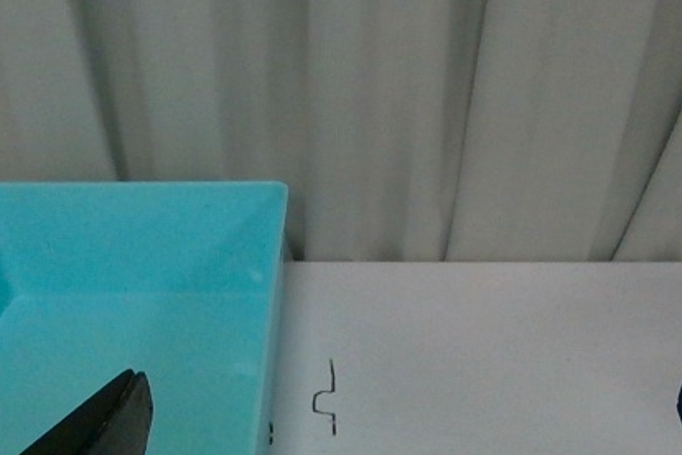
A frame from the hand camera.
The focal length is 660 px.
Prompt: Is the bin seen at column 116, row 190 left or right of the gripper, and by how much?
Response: Left 18.4 centimeters.

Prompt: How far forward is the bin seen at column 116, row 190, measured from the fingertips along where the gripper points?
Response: ~37.6 centimeters.

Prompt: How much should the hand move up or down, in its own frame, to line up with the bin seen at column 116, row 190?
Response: Down 15.1 centimeters.

